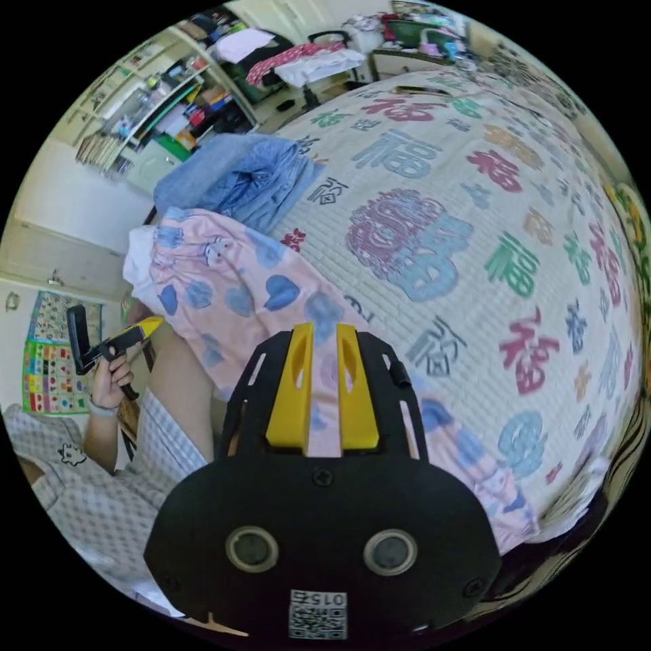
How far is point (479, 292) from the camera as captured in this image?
0.175 m

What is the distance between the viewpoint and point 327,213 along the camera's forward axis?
242 millimetres

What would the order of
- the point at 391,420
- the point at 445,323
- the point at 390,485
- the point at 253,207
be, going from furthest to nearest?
the point at 253,207, the point at 445,323, the point at 391,420, the point at 390,485

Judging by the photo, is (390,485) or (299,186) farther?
(299,186)

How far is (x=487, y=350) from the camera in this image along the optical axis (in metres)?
0.167

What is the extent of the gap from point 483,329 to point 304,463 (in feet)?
0.735

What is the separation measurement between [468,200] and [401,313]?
196mm

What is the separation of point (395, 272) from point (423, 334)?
0.079m

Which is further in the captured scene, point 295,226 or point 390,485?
point 295,226

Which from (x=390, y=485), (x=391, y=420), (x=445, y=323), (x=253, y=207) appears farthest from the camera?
(x=253, y=207)

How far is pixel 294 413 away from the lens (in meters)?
0.067

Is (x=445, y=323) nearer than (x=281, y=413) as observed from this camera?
No

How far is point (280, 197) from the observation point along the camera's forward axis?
0.854 feet

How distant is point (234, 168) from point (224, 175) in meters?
0.018

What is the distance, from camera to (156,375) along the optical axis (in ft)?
0.732

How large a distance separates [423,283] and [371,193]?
14.8 centimetres

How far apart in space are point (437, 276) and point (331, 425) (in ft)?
0.683

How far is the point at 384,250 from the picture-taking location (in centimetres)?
21.7

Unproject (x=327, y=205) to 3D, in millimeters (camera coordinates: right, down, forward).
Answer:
(1, -181, 243)

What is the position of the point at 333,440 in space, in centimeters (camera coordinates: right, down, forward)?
(0.7, 12.6, 19.8)

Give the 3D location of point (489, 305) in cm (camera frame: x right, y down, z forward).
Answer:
(18.6, -2.8, 17.1)

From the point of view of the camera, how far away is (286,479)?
0.141 feet

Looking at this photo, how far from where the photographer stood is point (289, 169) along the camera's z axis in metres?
0.243
